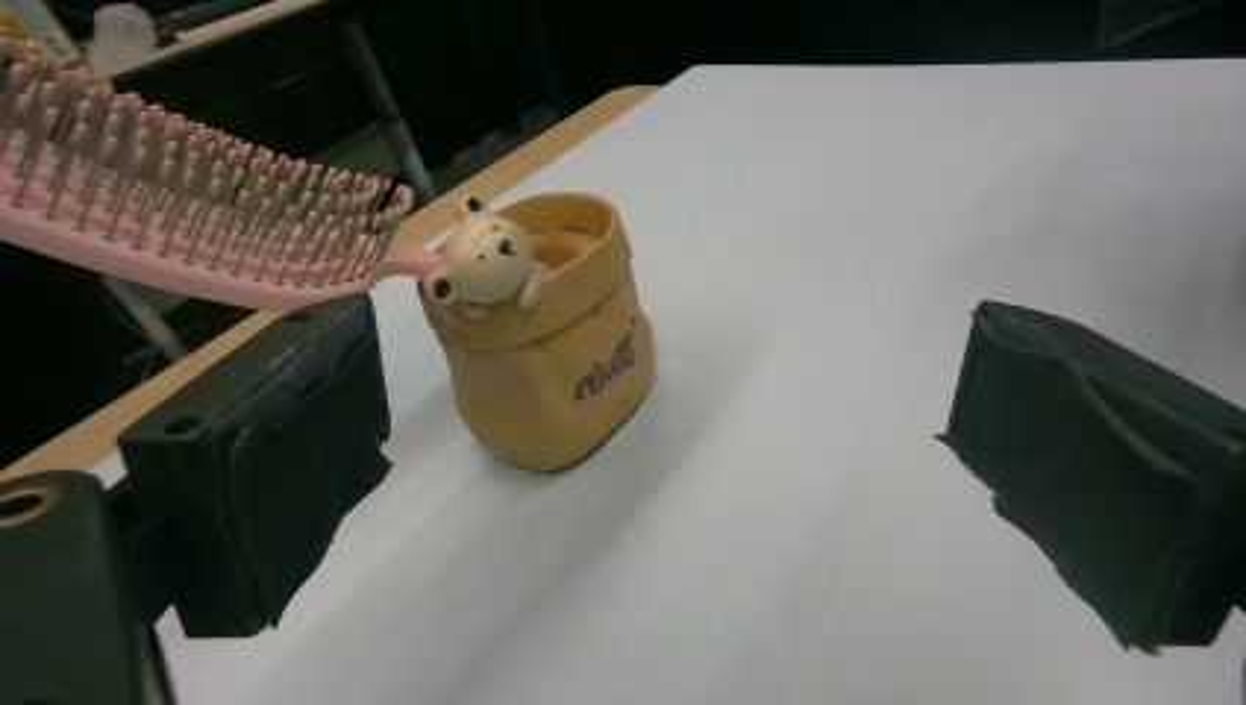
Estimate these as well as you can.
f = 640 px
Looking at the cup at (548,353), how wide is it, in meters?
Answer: My estimate is 0.073 m.
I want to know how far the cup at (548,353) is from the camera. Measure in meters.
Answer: It's about 0.214 m away.
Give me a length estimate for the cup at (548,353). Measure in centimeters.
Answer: Somewhere around 10.5 cm.
